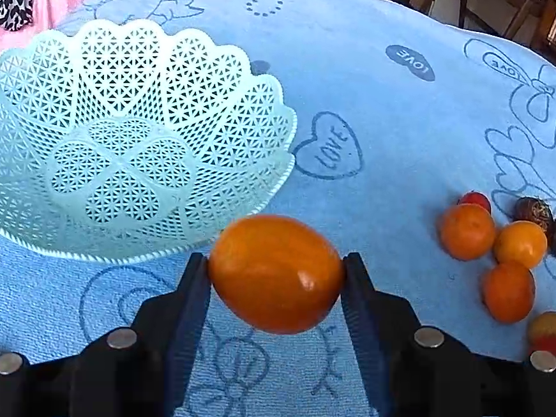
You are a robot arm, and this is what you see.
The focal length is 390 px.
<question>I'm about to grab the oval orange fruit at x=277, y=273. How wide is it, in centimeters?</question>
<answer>I'd estimate 3.9 centimeters.</answer>
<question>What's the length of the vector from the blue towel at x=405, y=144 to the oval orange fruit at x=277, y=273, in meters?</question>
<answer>Just about 0.259 meters.</answer>
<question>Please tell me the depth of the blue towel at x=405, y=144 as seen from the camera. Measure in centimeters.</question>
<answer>Roughly 33.3 centimeters.</answer>
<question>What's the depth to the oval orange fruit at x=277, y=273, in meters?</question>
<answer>Looks like 0.105 meters.</answer>
